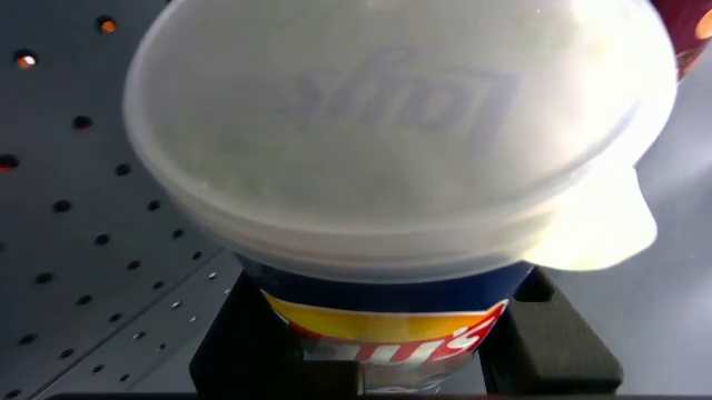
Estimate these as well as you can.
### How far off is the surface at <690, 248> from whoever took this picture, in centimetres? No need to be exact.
Approx. 25 centimetres.

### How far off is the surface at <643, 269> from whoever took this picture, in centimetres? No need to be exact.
Approx. 24 centimetres.

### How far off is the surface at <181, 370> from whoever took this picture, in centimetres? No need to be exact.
Approx. 23 centimetres.

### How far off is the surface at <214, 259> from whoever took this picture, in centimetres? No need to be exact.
Approx. 24 centimetres.

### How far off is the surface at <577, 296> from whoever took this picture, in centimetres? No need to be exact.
Approx. 23 centimetres.

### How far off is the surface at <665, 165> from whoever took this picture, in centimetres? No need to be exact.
Approx. 30 centimetres.

